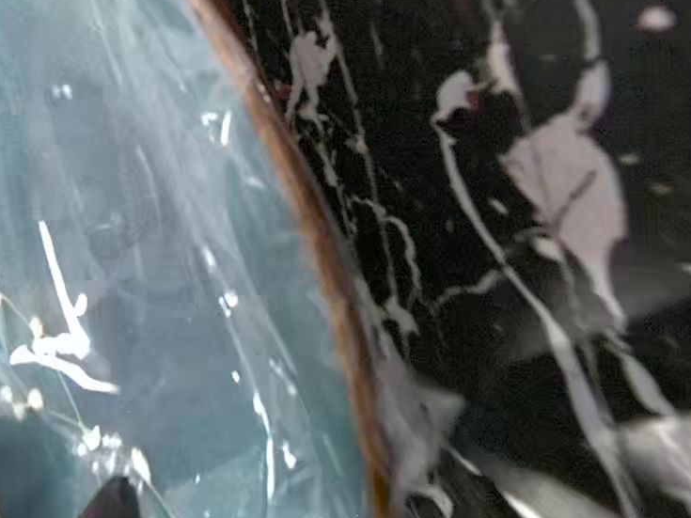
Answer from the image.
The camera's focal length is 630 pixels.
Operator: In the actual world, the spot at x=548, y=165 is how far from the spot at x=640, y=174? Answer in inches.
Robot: about 0.5 inches
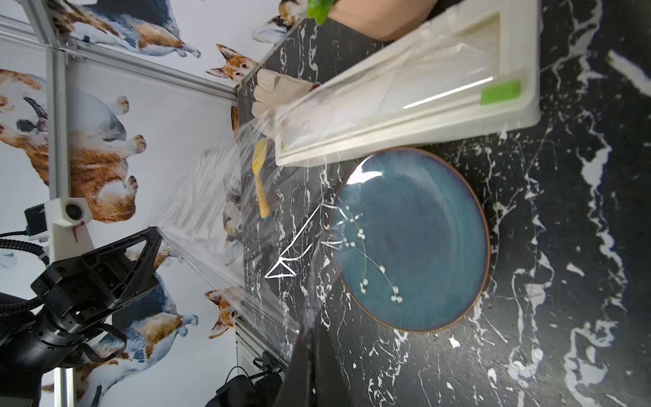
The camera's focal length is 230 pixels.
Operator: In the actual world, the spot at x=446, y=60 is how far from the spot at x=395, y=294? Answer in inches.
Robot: about 10.1 inches
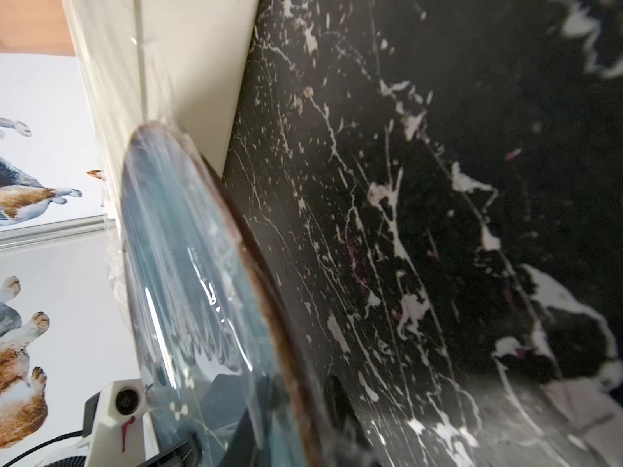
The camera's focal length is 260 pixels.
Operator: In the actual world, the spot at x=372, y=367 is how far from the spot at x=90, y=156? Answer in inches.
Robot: about 27.0 inches
